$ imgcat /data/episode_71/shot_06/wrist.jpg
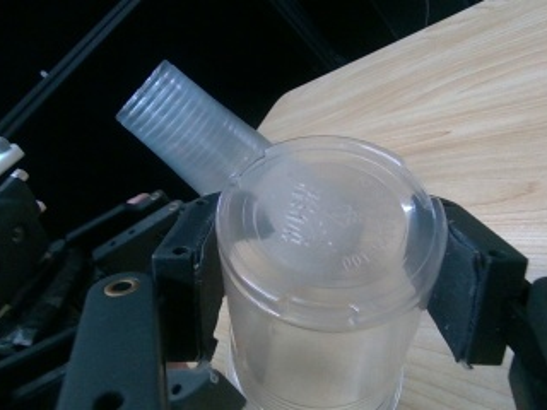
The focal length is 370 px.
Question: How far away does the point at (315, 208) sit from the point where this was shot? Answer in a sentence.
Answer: The estimated depth of the point at (315, 208) from the camera is 9.0 cm.

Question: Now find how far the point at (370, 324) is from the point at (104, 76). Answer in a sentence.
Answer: The point at (104, 76) and the point at (370, 324) are 125.9 cm apart.

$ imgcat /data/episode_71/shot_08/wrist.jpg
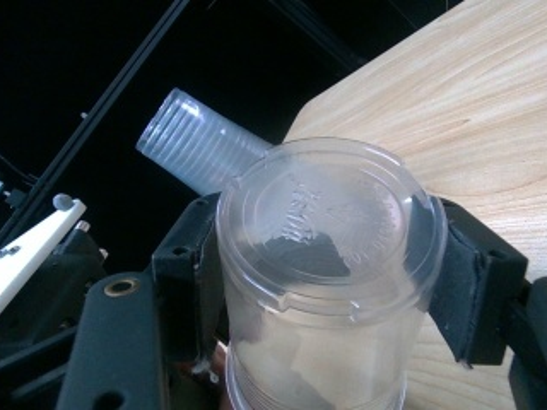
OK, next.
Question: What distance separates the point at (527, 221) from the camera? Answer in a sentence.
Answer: From the lens, the point at (527, 221) is about 19.1 cm away.

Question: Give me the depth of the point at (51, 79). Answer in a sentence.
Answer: The point at (51, 79) lies at roughly 107.9 cm from the camera.

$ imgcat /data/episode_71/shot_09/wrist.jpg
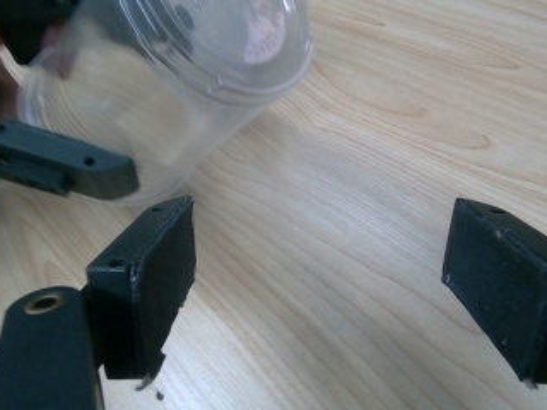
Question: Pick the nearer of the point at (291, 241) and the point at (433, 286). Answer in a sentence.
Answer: Of the point at (291, 241) and the point at (433, 286), nearest the camera position is the point at (433, 286).

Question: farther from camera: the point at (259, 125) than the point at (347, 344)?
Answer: Yep.

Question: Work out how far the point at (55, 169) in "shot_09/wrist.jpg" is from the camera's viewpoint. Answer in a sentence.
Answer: The image puts the point at (55, 169) in "shot_09/wrist.jpg" at a depth of 11.3 cm.

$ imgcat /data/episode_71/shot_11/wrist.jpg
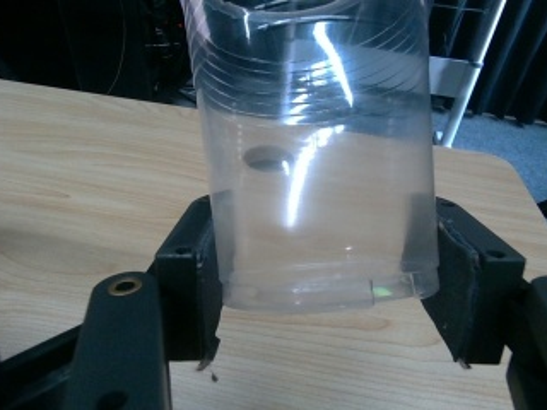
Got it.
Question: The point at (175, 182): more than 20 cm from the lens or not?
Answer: Yep.

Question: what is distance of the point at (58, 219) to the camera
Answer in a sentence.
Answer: Relative to the camera, the point at (58, 219) sits at a depth of 27.5 cm.

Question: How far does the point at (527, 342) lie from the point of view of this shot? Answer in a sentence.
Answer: From the look of it, the point at (527, 342) is 6.7 cm from the camera.

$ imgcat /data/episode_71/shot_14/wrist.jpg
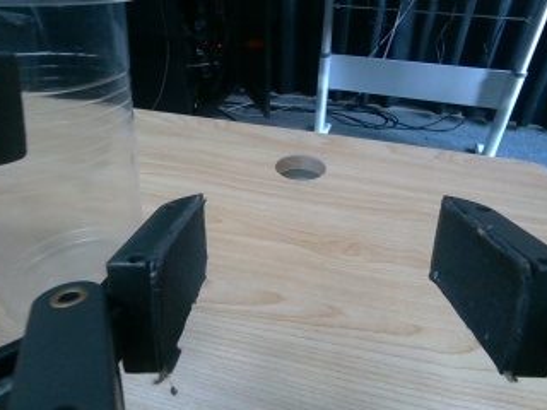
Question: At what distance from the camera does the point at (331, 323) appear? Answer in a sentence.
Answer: The point at (331, 323) is at a depth of 21.8 cm.

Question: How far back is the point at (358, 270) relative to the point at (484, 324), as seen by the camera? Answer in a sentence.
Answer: The depth gap between the point at (484, 324) and the farther point at (358, 270) is 17.4 cm.

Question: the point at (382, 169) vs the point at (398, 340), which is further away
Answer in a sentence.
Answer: Between the point at (382, 169) and the point at (398, 340), the object deeper in the scene is the point at (382, 169).

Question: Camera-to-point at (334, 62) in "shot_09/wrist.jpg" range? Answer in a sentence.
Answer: Measured from the camera, the point at (334, 62) in "shot_09/wrist.jpg" is 26.7 cm away.

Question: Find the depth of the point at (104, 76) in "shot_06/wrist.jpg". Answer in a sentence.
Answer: The point at (104, 76) in "shot_06/wrist.jpg" sits 113.8 cm from the camera.

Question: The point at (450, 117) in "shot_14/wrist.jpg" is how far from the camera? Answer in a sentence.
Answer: From where the picture was taken, the point at (450, 117) in "shot_14/wrist.jpg" is about 196.0 cm away.

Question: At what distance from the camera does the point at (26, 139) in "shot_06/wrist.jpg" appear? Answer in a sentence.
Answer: The distance between the camera and the point at (26, 139) in "shot_06/wrist.jpg" comes out to 106.5 cm.

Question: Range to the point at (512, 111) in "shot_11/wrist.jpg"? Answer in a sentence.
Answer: Relative to the camera, the point at (512, 111) in "shot_11/wrist.jpg" sits at a depth of 191.1 cm.

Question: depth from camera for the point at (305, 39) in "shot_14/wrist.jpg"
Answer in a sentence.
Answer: The estimated depth of the point at (305, 39) in "shot_14/wrist.jpg" from the camera is 203.4 cm.

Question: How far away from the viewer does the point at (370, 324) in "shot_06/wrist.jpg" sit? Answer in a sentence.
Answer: Looking through the camera, the point at (370, 324) in "shot_06/wrist.jpg" is about 7.5 cm away.

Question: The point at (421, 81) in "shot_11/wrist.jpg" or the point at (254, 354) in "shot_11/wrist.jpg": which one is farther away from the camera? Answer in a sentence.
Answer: Of the point at (421, 81) in "shot_11/wrist.jpg" and the point at (254, 354) in "shot_11/wrist.jpg", the one farther from the camera is the point at (254, 354) in "shot_11/wrist.jpg".

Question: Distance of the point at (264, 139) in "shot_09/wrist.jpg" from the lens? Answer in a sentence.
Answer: The camera sees the point at (264, 139) in "shot_09/wrist.jpg" at a depth of 24.4 cm.

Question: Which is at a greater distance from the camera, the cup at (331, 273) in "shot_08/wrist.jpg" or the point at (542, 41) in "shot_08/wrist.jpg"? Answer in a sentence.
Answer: Comparing the cup at (331, 273) in "shot_08/wrist.jpg" with the point at (542, 41) in "shot_08/wrist.jpg", the object at greater depth is the point at (542, 41) in "shot_08/wrist.jpg".

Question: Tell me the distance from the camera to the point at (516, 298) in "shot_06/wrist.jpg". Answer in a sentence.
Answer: The camera depth at the point at (516, 298) in "shot_06/wrist.jpg" is 7.2 cm.

